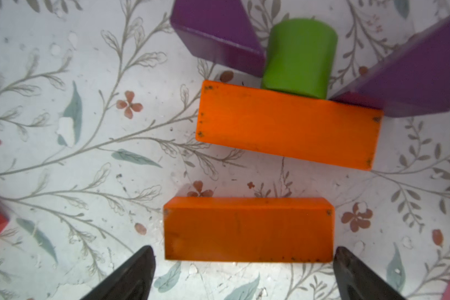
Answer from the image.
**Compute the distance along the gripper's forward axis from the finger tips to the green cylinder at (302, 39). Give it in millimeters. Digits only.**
35

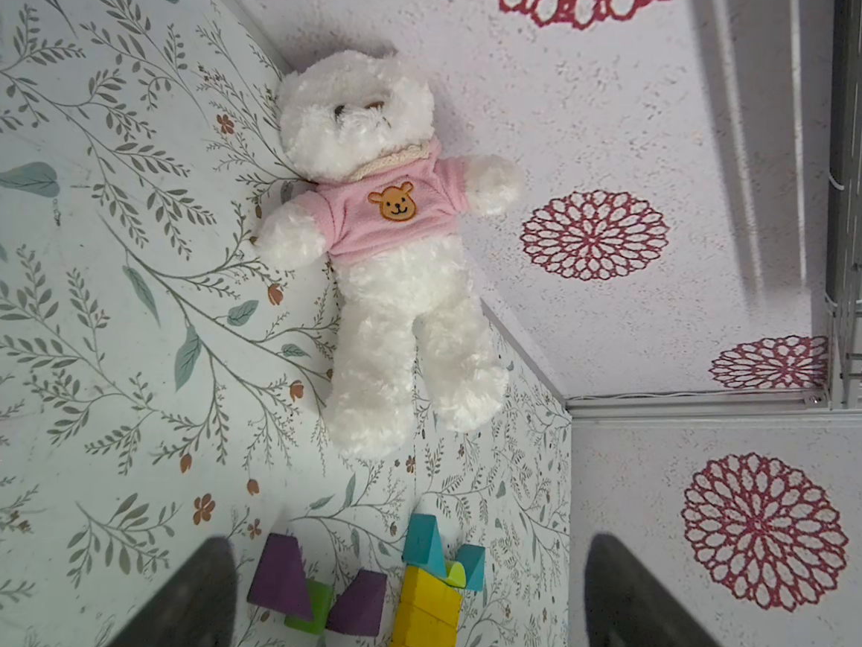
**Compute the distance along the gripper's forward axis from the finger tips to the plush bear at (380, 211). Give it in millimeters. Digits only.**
314

